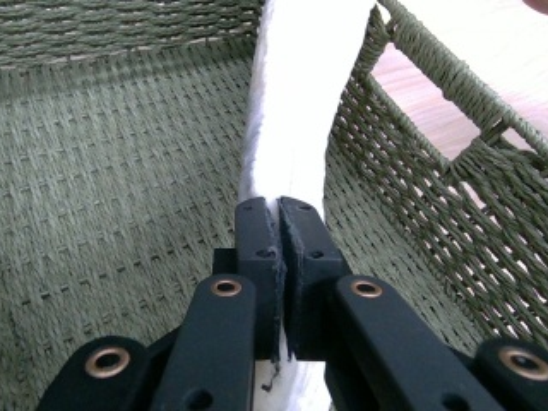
What distance is the spot at pixel column 451, row 192 from the camera at (cm)? Round it. Leave out the unit. Answer: 23
Depth estimate for the spot at pixel column 401, row 285, please. (in cm) Round it. Leave out the unit. Answer: 26
How distant is the spot at pixel column 451, row 192 from the spot at pixel column 401, row 285 (cm)? Round it. Leave out the unit. Answer: 7
What's the distance from my viewpoint to the spot at pixel column 194, row 230 (cm)? Round it. Leave out the unit. Answer: 24
How far do you reckon the spot at pixel column 506, row 214 is from the spot at pixel column 67, row 119 (cm)? Round it. Leave out the unit. Answer: 29
hey which is further back, the spot at pixel column 329, row 214 or the spot at pixel column 506, row 214 Answer: spot at pixel column 329, row 214
What is the distance between the camera and the spot at pixel column 379, row 314 (cm)? Round it. Leave out the unit. Answer: 7
